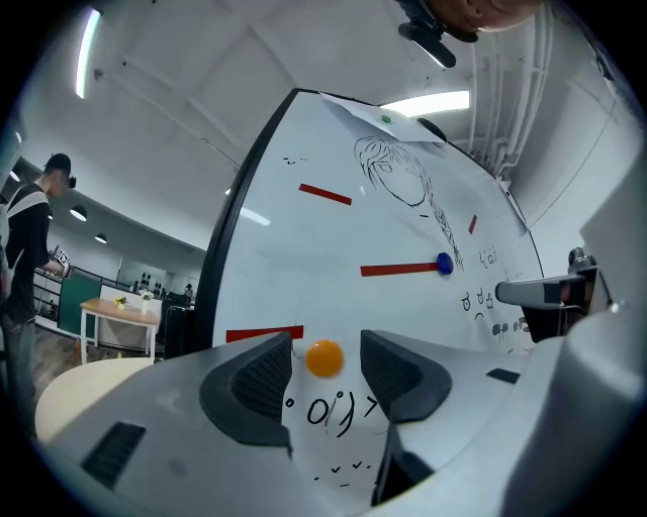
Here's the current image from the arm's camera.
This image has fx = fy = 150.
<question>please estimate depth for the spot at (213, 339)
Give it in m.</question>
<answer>Approximately 0.099 metres.</answer>
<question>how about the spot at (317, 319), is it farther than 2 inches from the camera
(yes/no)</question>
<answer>Yes.</answer>
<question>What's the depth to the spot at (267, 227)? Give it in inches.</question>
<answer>Approximately 5.6 inches.</answer>
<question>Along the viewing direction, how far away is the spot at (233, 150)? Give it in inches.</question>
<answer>Approximately 82.8 inches.</answer>
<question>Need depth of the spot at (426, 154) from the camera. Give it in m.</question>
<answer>Approximately 0.282 metres.</answer>
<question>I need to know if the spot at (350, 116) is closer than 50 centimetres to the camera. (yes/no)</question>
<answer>Yes.</answer>
